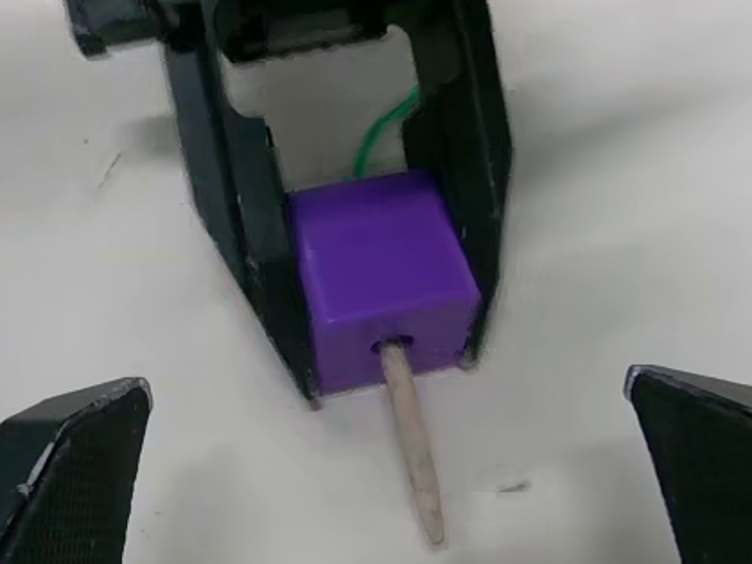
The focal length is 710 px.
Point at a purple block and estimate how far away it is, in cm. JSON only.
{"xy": [384, 272], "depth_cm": 12.5}
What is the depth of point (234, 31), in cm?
13.4
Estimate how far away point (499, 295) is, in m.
0.150
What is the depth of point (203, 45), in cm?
12.9
